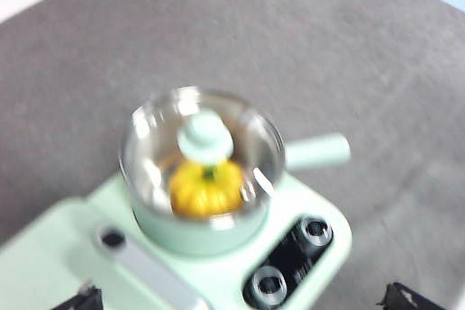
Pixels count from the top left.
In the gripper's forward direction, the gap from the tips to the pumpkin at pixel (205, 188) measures 282 millimeters.
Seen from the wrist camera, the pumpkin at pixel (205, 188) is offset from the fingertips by 40 millimeters left.
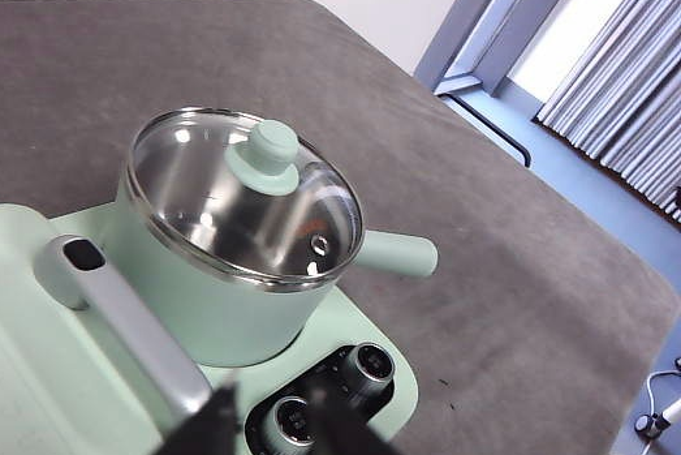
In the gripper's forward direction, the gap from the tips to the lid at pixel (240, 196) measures 239 millimeters.
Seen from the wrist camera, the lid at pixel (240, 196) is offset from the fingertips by 21 millimeters left.
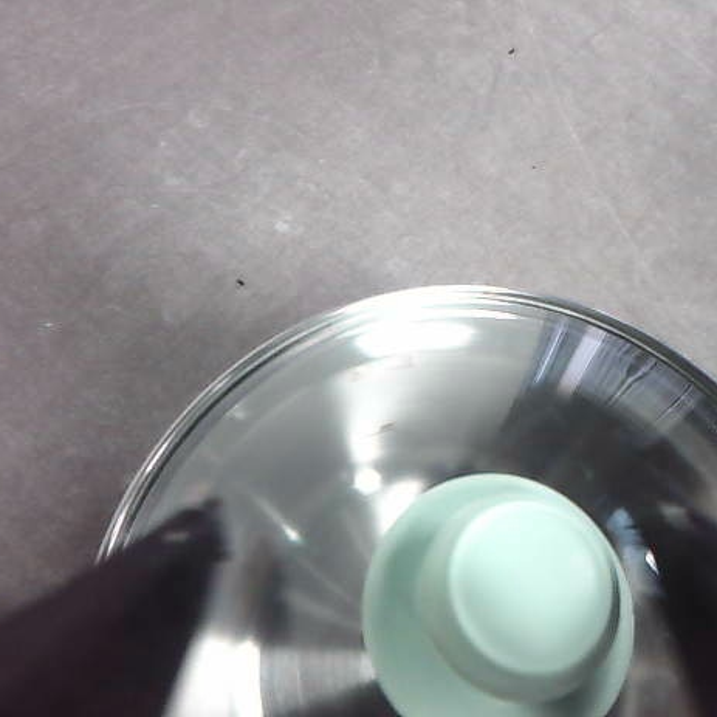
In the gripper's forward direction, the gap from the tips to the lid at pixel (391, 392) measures 45 millimeters.
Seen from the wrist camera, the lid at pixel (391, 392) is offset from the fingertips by 11 millimeters left.
